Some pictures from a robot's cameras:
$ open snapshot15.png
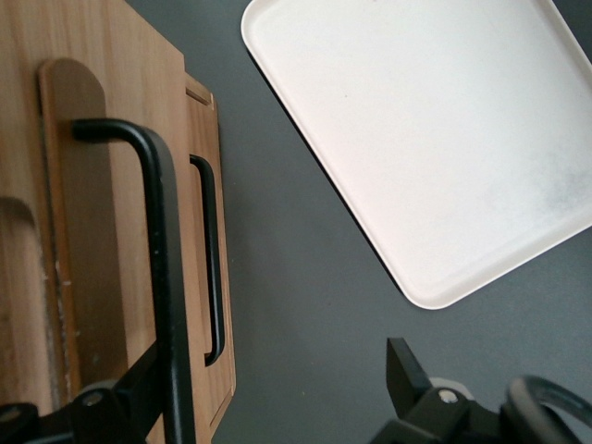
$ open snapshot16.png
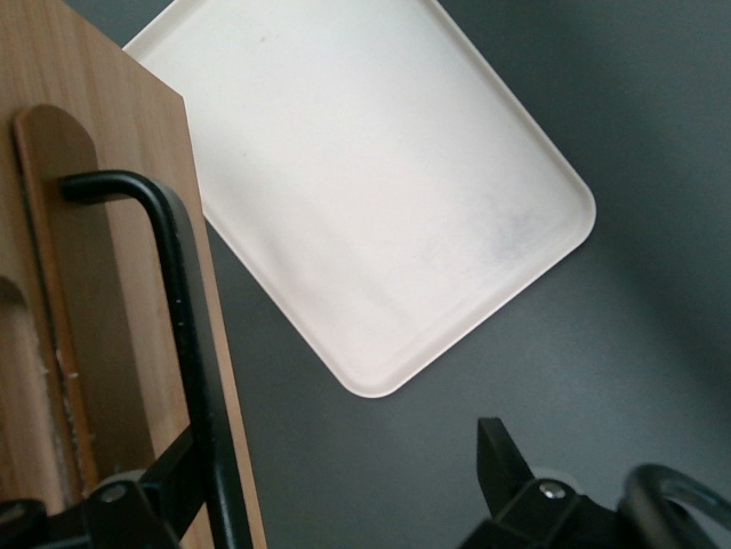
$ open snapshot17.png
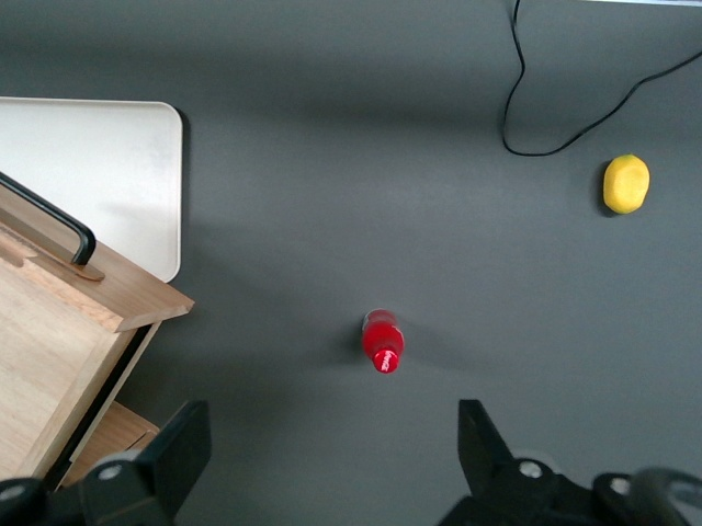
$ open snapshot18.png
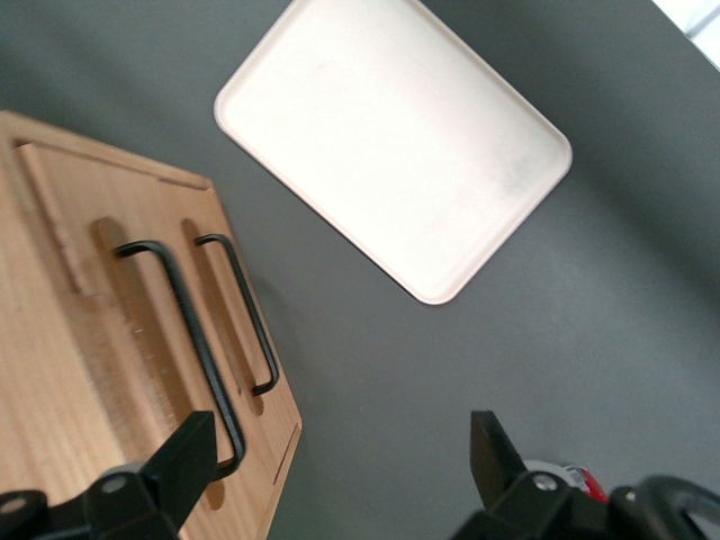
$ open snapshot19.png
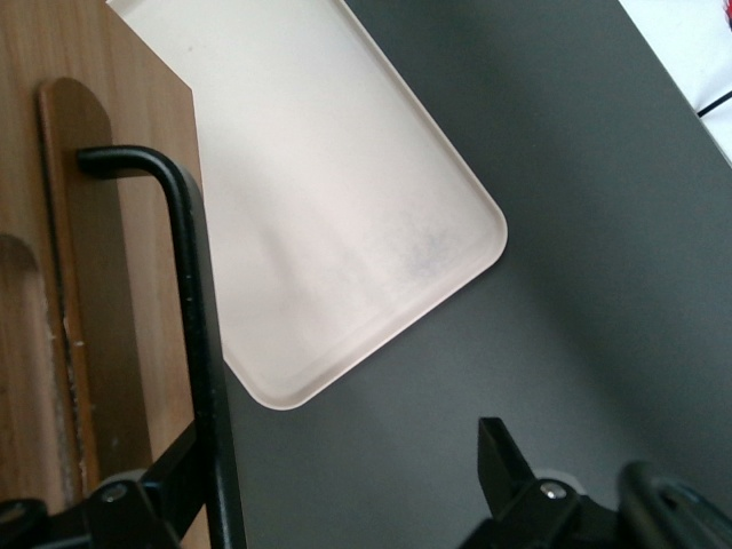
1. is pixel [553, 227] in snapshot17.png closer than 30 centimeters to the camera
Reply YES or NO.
NO
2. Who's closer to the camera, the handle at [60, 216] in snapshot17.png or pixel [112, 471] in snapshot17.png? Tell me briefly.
Closer: pixel [112, 471] in snapshot17.png
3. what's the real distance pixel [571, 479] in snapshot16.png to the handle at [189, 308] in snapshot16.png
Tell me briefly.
Estimated: 39.5 centimeters.
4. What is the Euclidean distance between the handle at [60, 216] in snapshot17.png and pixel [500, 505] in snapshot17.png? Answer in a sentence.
That's roughly 41.6 centimeters.
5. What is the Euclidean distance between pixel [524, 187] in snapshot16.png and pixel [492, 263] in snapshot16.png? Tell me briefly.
7.1 centimeters
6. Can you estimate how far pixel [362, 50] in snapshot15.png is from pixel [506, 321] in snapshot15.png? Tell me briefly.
Around 32.6 centimeters.
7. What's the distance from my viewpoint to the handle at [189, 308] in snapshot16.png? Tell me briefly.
12.3 centimeters.
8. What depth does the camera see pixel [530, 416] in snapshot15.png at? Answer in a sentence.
That's 8.6 centimeters.
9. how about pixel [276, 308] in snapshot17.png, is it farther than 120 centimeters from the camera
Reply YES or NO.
NO
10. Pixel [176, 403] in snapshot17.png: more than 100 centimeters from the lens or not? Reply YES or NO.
NO
